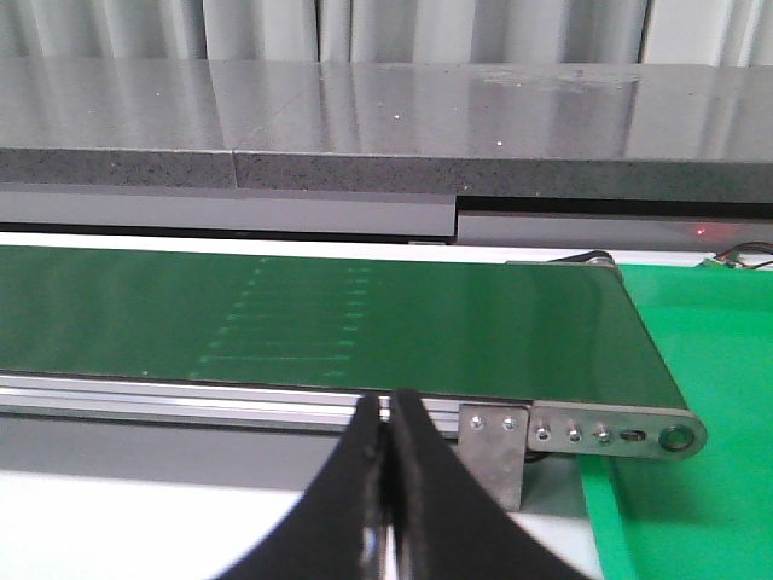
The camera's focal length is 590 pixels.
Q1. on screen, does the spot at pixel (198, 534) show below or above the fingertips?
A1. In the photo, the spot at pixel (198, 534) is below the fingertips.

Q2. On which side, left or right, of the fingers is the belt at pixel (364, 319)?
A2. Should be left.

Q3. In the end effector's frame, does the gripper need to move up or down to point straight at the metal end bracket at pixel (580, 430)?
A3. It's down.

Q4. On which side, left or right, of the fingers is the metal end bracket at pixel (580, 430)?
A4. Should be right.

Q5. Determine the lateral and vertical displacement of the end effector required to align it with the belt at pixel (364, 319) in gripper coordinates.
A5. You'd move 0.5 in left and 3.1 in down.

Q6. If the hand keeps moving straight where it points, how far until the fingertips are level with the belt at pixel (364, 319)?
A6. 8.9 in forward.

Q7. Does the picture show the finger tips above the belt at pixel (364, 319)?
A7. No.

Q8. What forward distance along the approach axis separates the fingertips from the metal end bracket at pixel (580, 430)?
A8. About 5.5 in.

